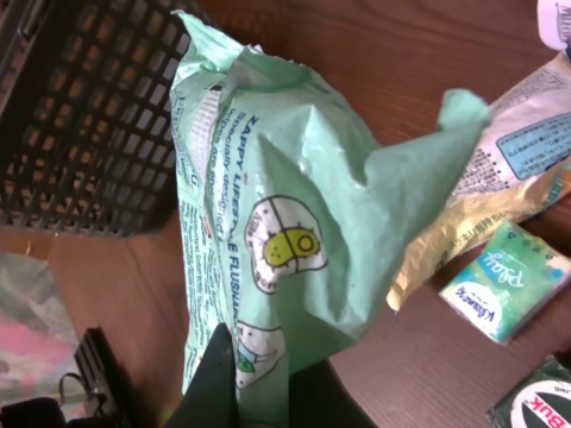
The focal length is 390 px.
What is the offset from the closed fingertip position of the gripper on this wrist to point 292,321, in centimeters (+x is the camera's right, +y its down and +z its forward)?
(1.0, -1.6, -2.8)

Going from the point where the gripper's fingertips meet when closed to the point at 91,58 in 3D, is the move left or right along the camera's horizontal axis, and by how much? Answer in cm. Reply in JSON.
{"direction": "left", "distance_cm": 20.5}

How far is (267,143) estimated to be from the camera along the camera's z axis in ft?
0.210

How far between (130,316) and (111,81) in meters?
0.362

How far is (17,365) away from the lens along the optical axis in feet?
3.131

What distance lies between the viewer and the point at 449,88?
364 millimetres

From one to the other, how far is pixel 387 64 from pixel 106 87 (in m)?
0.313

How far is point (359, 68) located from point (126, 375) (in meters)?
0.533

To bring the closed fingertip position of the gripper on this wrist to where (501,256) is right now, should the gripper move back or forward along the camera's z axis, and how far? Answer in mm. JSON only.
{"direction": "forward", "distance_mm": 184}

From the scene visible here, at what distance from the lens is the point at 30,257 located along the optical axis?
870 mm

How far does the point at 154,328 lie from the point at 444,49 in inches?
19.77

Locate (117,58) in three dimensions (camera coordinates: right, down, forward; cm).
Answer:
(-19.1, -17.6, 42.0)

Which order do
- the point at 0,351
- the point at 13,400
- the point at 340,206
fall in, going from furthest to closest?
the point at 13,400
the point at 0,351
the point at 340,206

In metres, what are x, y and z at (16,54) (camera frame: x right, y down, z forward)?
(-0.420, -0.250, 0.561)

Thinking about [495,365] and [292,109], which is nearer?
[292,109]

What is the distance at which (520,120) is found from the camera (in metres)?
0.261

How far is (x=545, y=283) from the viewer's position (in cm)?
26.3

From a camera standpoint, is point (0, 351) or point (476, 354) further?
point (0, 351)

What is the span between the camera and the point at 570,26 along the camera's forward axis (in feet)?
0.976

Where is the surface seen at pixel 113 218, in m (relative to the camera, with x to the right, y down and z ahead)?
(-0.243, 0.006, 0.527)

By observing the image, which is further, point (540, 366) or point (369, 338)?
point (369, 338)

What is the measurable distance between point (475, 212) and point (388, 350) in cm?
13.7

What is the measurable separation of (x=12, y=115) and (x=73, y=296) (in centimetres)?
48.3

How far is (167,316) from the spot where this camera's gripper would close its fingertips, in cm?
48.5

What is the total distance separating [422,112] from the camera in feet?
1.227

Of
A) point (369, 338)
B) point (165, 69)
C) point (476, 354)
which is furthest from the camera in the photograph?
point (165, 69)

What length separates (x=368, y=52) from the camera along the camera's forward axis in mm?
433
